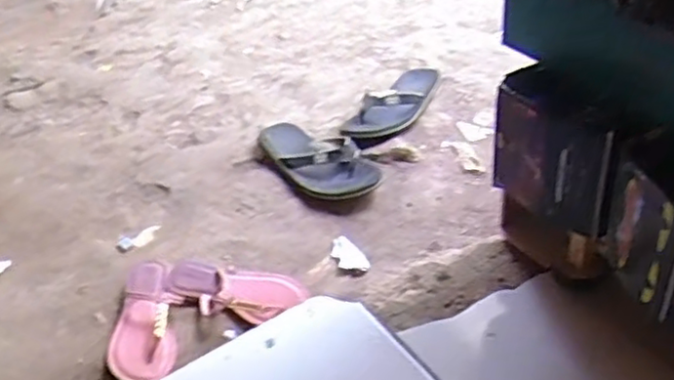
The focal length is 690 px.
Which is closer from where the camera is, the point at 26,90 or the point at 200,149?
the point at 200,149

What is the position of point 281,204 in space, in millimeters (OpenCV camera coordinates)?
(-93, 24, 1155)

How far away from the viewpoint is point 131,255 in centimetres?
110.8

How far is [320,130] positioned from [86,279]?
0.477 metres

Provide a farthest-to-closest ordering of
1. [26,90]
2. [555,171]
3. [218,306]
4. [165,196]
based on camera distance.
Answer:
[26,90] > [165,196] > [218,306] > [555,171]

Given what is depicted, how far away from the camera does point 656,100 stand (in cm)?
58.5

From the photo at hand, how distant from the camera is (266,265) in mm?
1050

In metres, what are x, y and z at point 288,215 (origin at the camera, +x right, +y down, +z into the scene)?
(-0.080, 0.042, 1.134)

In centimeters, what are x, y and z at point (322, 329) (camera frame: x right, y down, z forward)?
(-1.8, 16.8, 83.2)

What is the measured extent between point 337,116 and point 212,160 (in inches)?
9.70

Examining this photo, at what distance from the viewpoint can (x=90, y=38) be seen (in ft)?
5.719

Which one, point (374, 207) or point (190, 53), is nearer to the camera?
point (374, 207)

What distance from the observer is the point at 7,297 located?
1077 millimetres

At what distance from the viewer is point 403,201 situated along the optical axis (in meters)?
1.123

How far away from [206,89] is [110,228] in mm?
422

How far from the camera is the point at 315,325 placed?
2.746 ft

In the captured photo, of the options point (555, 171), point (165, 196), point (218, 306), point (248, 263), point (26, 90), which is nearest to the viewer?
point (555, 171)

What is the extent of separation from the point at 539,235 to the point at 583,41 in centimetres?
31.9

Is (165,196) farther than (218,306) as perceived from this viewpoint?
Yes

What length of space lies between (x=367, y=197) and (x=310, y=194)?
9.4cm

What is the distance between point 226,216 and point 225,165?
0.138 metres

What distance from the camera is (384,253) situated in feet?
3.452

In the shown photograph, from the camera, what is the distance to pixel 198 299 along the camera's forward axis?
99.3cm
